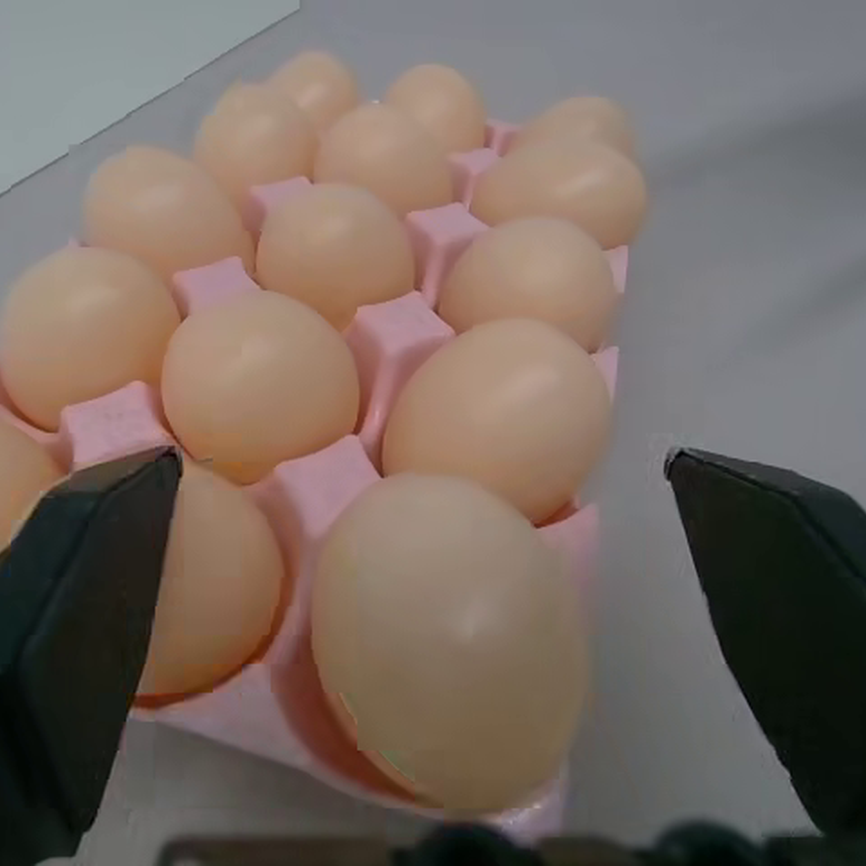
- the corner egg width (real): 0.041 m
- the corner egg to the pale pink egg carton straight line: 0.078 m
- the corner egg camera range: 0.082 m
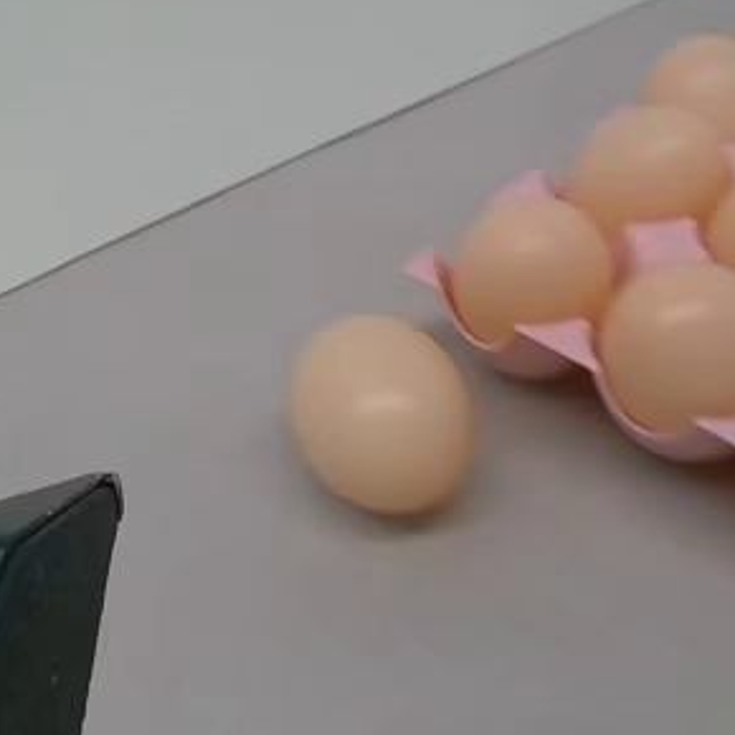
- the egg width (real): 0.039 m
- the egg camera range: 0.201 m
